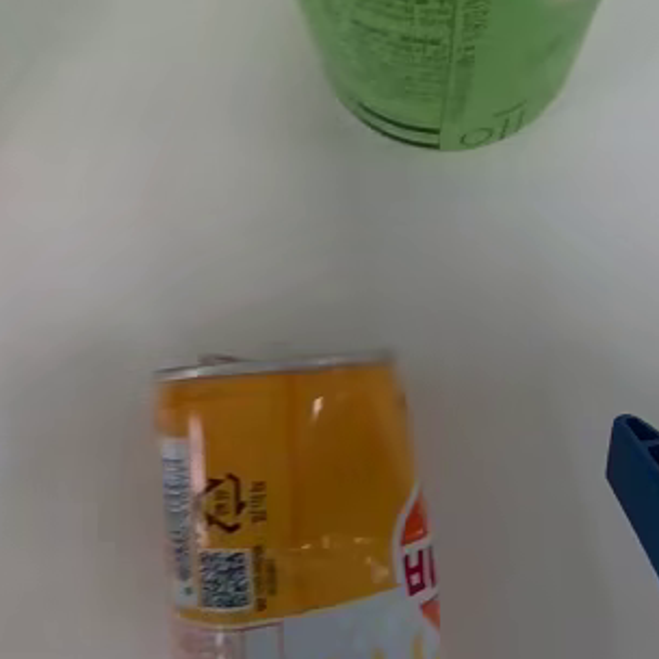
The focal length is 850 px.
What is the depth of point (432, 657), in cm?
16.3
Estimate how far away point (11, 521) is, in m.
0.214
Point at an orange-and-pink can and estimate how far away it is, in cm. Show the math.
Pixel: (302, 616)
Endpoints: (176, 642), (439, 618)
Span in pixels = √((439 - 176)² + (642 - 618)²) = 264 px
Real span ≈ 5.1 cm
Distance from the camera = focal length · real span / span in pixels = 850 · 5.1 / 264 = 16.4 cm
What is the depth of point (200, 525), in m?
0.156
